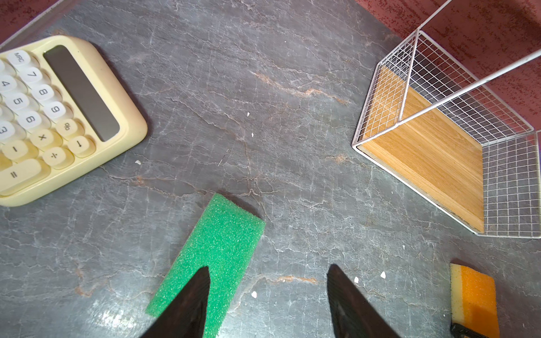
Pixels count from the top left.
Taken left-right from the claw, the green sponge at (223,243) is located 0.046m to the left.
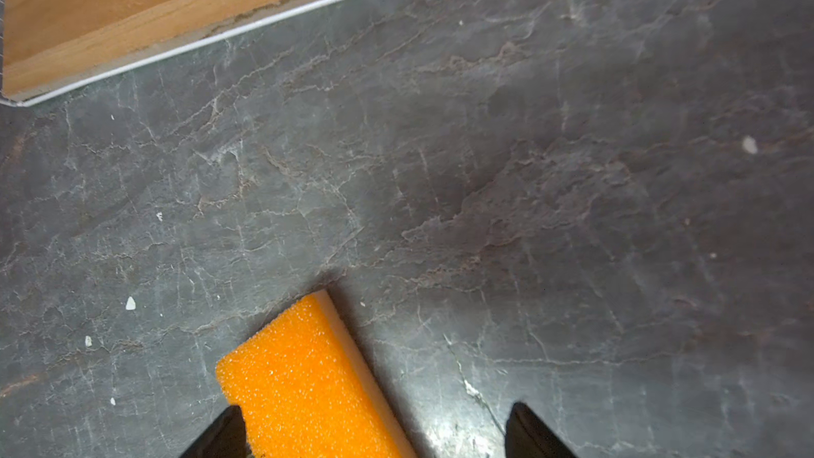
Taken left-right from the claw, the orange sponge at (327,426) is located 0.018m to the left.
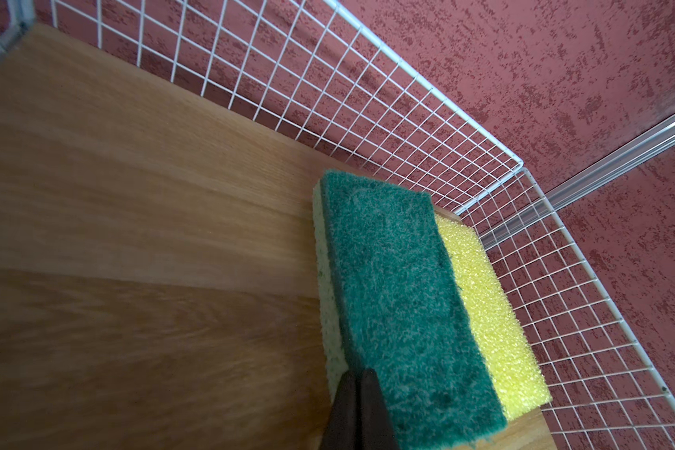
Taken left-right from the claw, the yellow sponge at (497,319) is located 0.087m to the right.
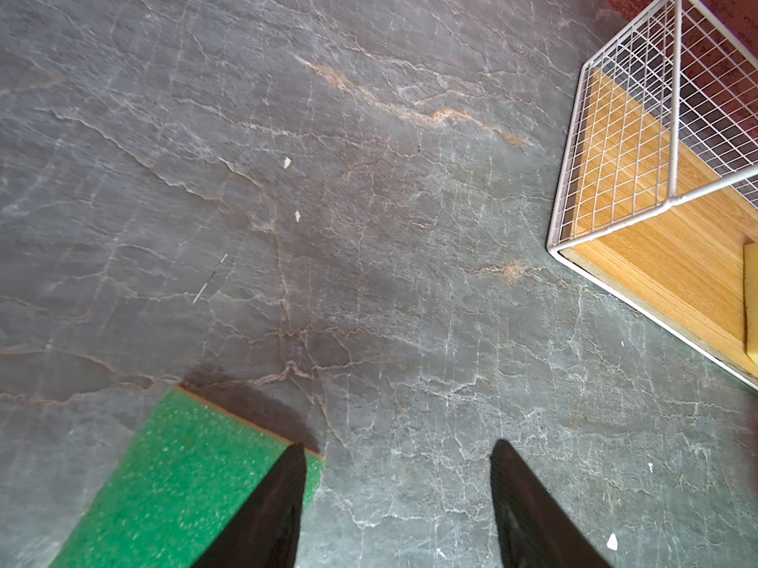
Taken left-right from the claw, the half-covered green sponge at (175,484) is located 0.078m to the left.
